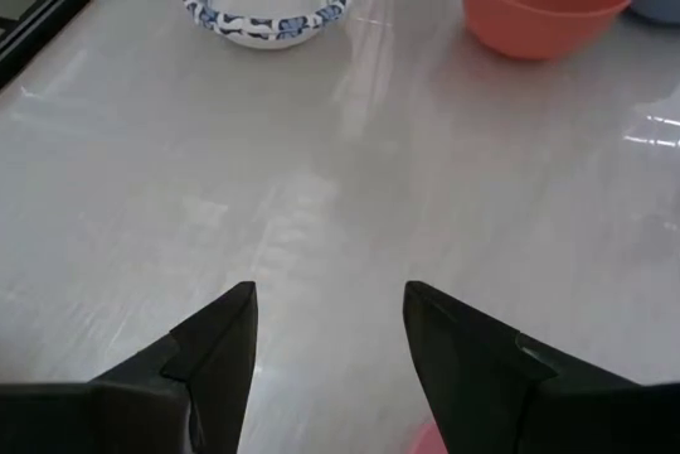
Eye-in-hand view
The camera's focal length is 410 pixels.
Input: Going sideways, which direction moves the gripper away from the blue-patterned bowl at [261, 32]: right or left?
Output: right
Input: Should the gripper move to the right or to the left in order to pull away from the orange bowl at [533, 29]?
Output: left
Input: Which vertical image direction gets the gripper out of the way of the orange bowl at [533, 29]?
Output: down
